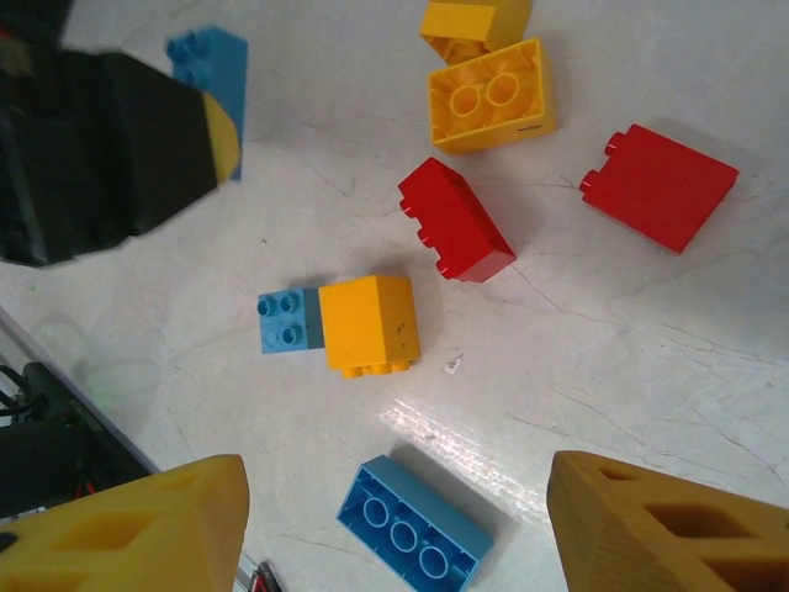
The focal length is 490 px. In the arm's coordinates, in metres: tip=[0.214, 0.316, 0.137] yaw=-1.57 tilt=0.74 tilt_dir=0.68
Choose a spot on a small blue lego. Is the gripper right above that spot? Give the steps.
Small blue lego: at (290, 321)
Spot straight below the gripper: (546, 404)
Offset right in the image ≈ -0.123 m
Offset up in the image ≈ 0.037 m
Image right, in the arm's axes = (cos(yaw), sin(yaw)) = (cos(-1.57), sin(-1.57)) = (0.001, -1.000)
Image up, in the arm's axes = (-sin(yaw), cos(yaw)) = (1.000, 0.001)
Move = offset right · image right + offset up · image up = -0.123 · (0.001, -1.000) + 0.037 · (1.000, 0.001) = (0.037, 0.123) m
Target = tip + move = (0.214, 0.316) + (0.037, 0.123) = (0.251, 0.439) m
Length of the move = √(0.037² + 0.123²) = 0.128 m
Lined up (within 0.02 m)? 0.128 ≥ 0.02, so no
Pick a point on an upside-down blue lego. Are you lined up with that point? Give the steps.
Upside-down blue lego: at (416, 524)
Spot straight below the gripper: (546, 404)
Offset right in the image ≈ -0.052 m
Offset up in the image ≈ -0.052 m
Image right, in the arm's axes = (cos(yaw), sin(yaw)) = (cos(-1.57), sin(-1.57)) = (0.001, -1.000)
Image up, in the arm's axes = (-sin(yaw), cos(yaw)) = (1.000, 0.001)
Move = offset right · image right + offset up · image up = -0.052 · (0.001, -1.000) + (-0.052) · (1.000, 0.001) = (-0.052, 0.052) m
Target = tip + move = (0.214, 0.316) + (-0.052, 0.052) = (0.162, 0.368) m
Length of the move = √((-0.052)² + 0.052²) = 0.074 m
Lined up (within 0.02 m)? 0.074 ≥ 0.02, so no
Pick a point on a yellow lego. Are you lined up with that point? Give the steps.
Yellow lego: at (367, 323)
Spot straight below the gripper: (546, 404)
Offset right in the image ≈ -0.066 m
Offset up in the image ≈ 0.034 m
Image right, in the arm's axes = (cos(yaw), sin(yaw)) = (cos(-1.57), sin(-1.57)) = (0.001, -1.000)
Image up, in the arm's axes = (-sin(yaw), cos(yaw)) = (1.000, 0.001)
Move = offset right · image right + offset up · image up = -0.066 · (0.001, -1.000) + 0.034 · (1.000, 0.001) = (0.034, 0.066) m
Target = tip + move = (0.214, 0.316) + (0.034, 0.066) = (0.248, 0.382) m
Length of the move = √(0.034² + 0.066²) = 0.074 m
Lined up (within 0.02 m)? 0.074 ≥ 0.02, so no
